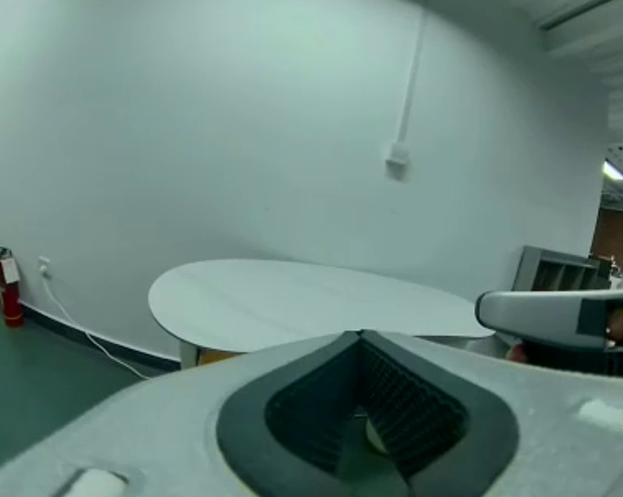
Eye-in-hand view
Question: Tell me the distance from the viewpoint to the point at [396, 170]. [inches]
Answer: roughly 40.6 in

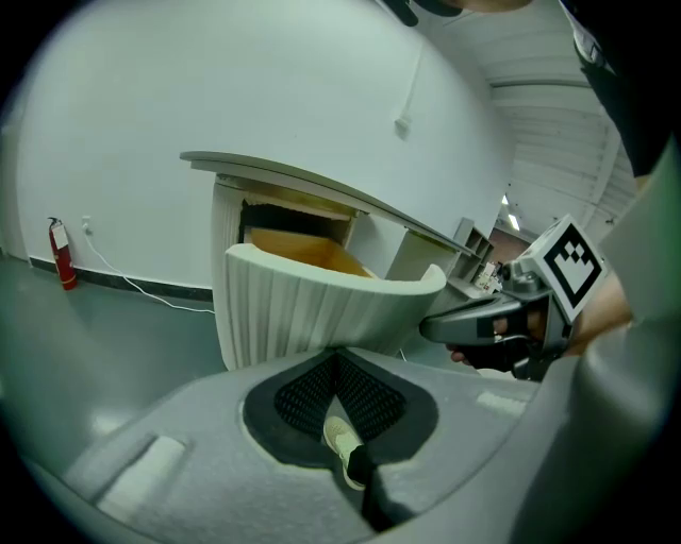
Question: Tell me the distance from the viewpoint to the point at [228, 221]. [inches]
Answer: roughly 10.2 in

